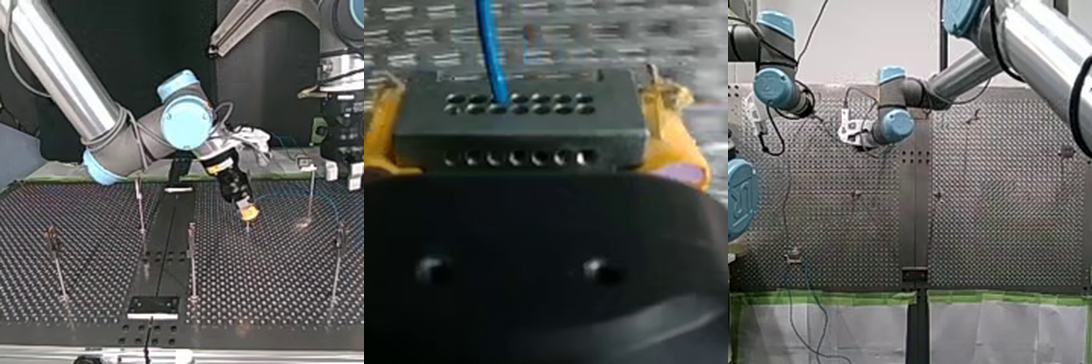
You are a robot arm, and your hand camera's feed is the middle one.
What distance separates the black connector at (520, 121) from the camera? Answer in a sentence. -> Its depth is about 12.4 cm.
What distance separates the spot at pixel (410, 35) from the camera? Answer in a sentence. -> Its depth is about 28.2 cm.
What distance separates the spot at pixel (582, 252) from the camera? Answer in a sentence. -> Its depth is about 8.0 cm.
